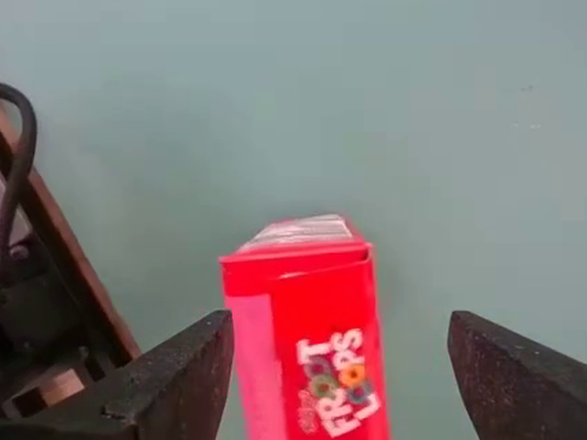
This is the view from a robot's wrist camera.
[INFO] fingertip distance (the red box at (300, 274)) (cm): 1.8
